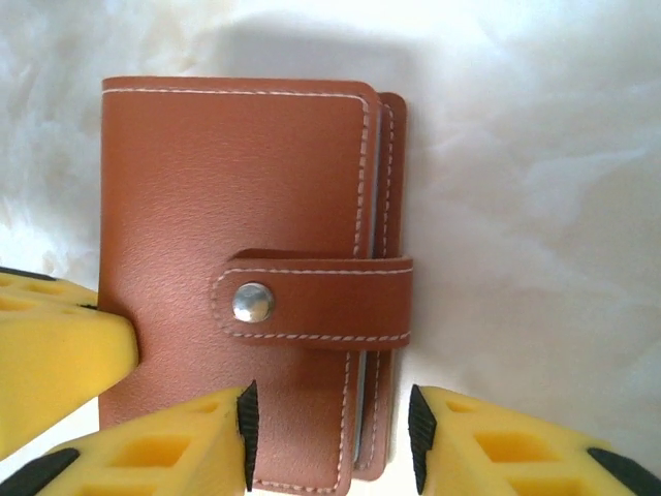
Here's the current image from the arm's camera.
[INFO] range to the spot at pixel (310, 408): 103mm.
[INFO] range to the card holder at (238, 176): 98mm.
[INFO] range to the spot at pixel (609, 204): 82mm.
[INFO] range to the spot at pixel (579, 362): 87mm.
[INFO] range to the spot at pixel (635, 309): 81mm.
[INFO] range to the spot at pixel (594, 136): 83mm.
